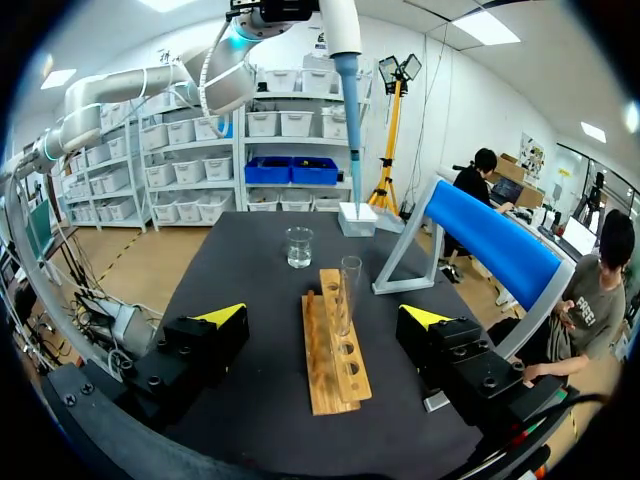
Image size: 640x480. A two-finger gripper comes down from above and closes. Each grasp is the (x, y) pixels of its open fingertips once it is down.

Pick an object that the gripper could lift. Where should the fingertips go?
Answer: [[283, 251], [316, 250]]

